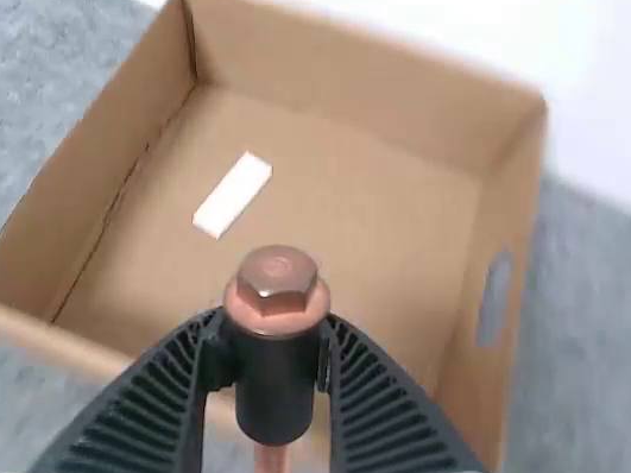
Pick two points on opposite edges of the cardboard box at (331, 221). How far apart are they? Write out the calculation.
Actual span ≈ 20.1 cm
Opposite edges: (50, 158), (525, 266)
Span in pixels = √((525 − 50)² + (266 − 158)²) = 487 px
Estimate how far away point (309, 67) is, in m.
0.29
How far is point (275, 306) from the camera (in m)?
0.11
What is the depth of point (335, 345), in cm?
11.7
